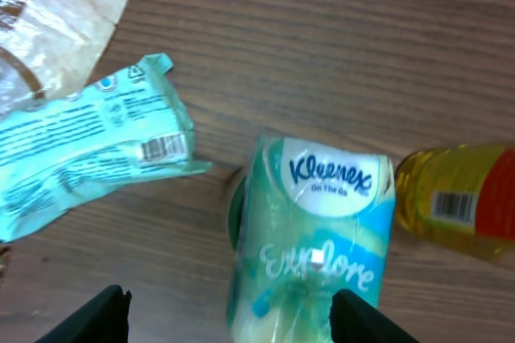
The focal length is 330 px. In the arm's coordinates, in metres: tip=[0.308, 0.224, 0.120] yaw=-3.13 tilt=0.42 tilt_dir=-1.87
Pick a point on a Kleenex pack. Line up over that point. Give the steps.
Kleenex pack: pixel (313, 241)
Spot straight below the gripper: (231, 283)
Error right in the picture ≈ 0.027 m
Error up in the picture ≈ 0.015 m
Picture right, in the arm's axes = (cos(yaw), sin(yaw)) = (cos(-3.13), sin(-3.13)) = (-1.000, -0.012)
Picture up, in the arm's axes = (-sin(yaw), cos(yaw)) = (0.012, -1.000)
Move = error right · picture right + error up · picture up = 0.027 · (-1.000, -0.012) + 0.015 · (0.012, -1.000) = (-0.027, -0.015) m
Target = tip + move = (0.308, 0.224) + (-0.027, -0.015) = (0.281, 0.209) m
Distance to move = √((-0.027)² + (-0.015)²) = 0.031 m
Already lined up (within 0.02 m)? 0.031 ≥ 0.02, so no
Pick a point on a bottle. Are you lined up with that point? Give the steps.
Bottle: pixel (483, 194)
Spot straight below the gripper: (231, 283)
Error right in the picture ≈ 0.122 m
Error up in the picture ≈ 0.029 m
Picture right, in the arm's axes = (cos(yaw), sin(yaw)) = (cos(-3.13), sin(-3.13)) = (-1.000, -0.012)
Picture up, in the arm's axes = (-sin(yaw), cos(yaw)) = (0.012, -1.000)
Move = error right · picture right + error up · picture up = 0.122 · (-1.000, -0.012) + 0.029 · (0.012, -1.000) = (-0.122, -0.030) m
Target = tip + move = (0.308, 0.224) + (-0.122, -0.030) = (0.186, 0.194) m
Distance to move = √((-0.122)² + (-0.030)²) = 0.126 m
Lined up (within 0.02 m)? 0.126 ≥ 0.02, so no
